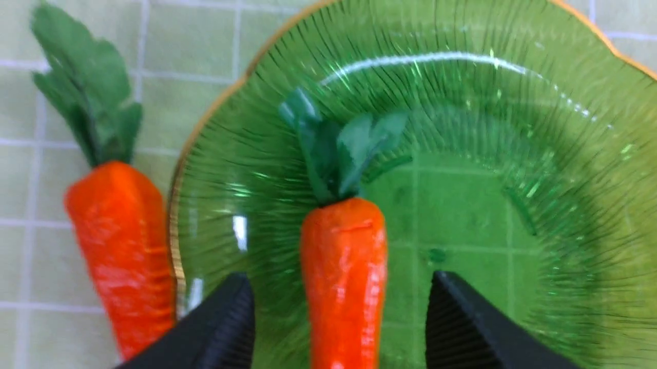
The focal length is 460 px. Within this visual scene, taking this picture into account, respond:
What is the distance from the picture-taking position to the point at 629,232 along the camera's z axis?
0.228m

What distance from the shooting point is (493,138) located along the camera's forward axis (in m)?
0.233

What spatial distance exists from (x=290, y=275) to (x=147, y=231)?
0.069m

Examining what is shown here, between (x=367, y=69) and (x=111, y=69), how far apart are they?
0.111m

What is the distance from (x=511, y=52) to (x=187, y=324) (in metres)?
0.191

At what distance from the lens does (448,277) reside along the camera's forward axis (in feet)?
0.363

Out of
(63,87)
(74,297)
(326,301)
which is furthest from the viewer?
(74,297)

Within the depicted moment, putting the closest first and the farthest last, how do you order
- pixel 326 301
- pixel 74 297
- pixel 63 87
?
1. pixel 326 301
2. pixel 63 87
3. pixel 74 297

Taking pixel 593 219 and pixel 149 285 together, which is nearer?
pixel 149 285

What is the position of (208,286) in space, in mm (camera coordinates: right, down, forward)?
(-54, 43, 206)

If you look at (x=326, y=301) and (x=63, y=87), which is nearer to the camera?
(x=326, y=301)

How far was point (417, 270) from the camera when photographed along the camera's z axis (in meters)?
0.231

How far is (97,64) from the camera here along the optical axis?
0.639 ft

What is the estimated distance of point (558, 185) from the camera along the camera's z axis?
0.236 m

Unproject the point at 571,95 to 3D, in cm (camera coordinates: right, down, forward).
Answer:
(11.4, -4.5, 22.1)

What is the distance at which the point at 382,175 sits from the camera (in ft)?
0.770

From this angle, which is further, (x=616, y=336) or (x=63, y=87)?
(x=616, y=336)

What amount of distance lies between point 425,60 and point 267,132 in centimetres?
8.0

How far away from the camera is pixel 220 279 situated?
0.695 ft

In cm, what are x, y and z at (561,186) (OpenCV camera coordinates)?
(11.7, -0.2, 23.6)

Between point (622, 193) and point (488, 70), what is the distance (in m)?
0.090

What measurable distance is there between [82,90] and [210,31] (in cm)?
7.5

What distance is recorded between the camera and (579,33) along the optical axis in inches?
8.21
